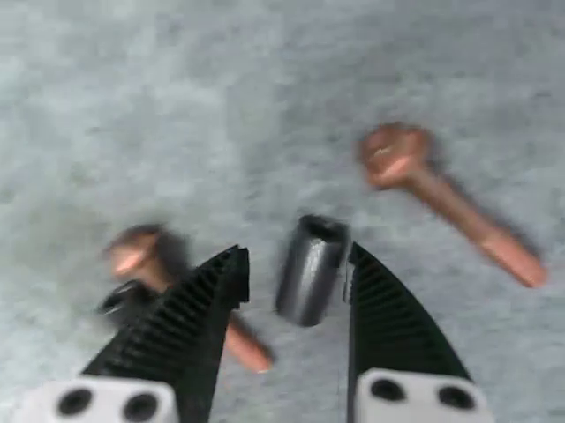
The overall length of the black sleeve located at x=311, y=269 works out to 3.6 centimeters.
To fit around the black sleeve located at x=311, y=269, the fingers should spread 1.7 centimeters.
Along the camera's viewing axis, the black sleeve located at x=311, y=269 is 12.2 centimeters out.
